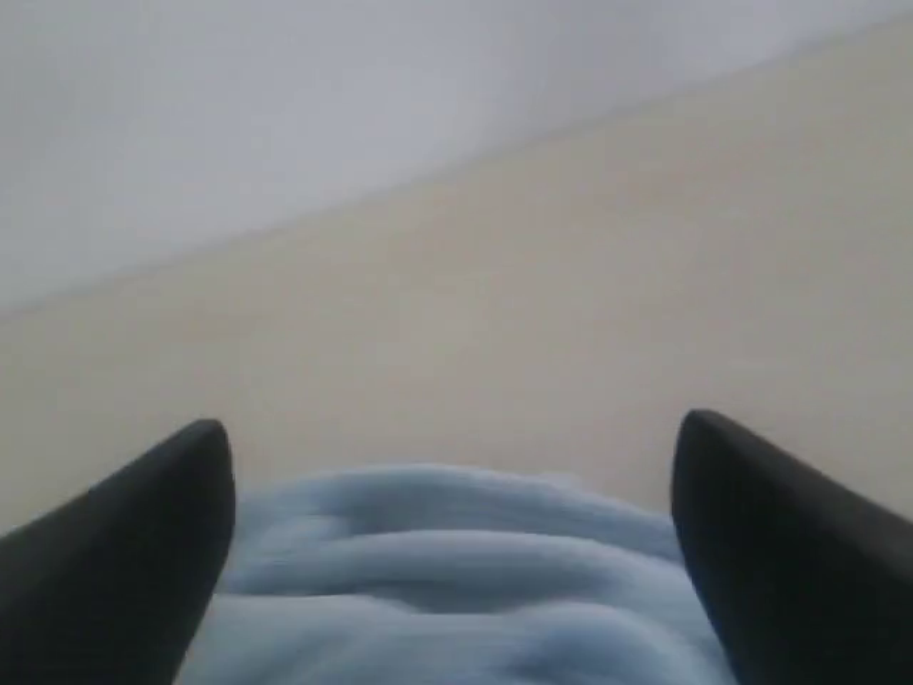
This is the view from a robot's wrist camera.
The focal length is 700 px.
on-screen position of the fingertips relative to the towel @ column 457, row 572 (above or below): Above.
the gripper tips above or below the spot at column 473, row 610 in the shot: Above.
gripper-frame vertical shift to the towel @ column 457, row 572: Down: 15.0cm.
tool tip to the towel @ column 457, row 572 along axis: 15.5cm.
